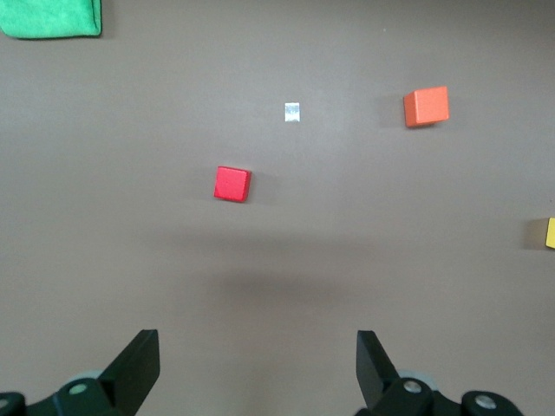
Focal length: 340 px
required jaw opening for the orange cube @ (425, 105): 0.07 m
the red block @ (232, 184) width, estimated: 0.05 m
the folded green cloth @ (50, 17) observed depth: 0.52 m
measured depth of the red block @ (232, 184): 0.53 m
